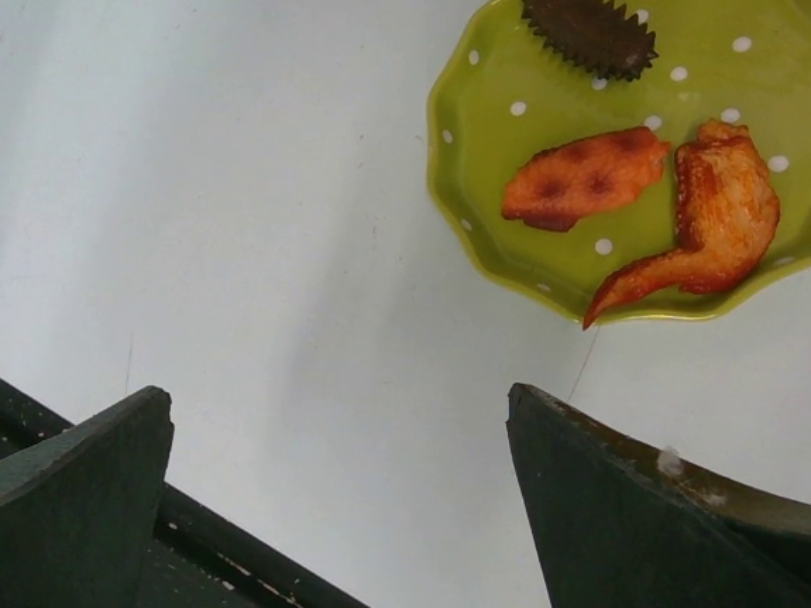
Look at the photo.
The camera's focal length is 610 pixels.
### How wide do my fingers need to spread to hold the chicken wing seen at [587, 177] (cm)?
3.4 centimeters

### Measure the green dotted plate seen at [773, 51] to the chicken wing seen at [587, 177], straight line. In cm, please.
10.1 centimeters

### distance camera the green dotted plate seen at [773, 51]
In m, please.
0.271 meters

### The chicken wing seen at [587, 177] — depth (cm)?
27.5 centimeters

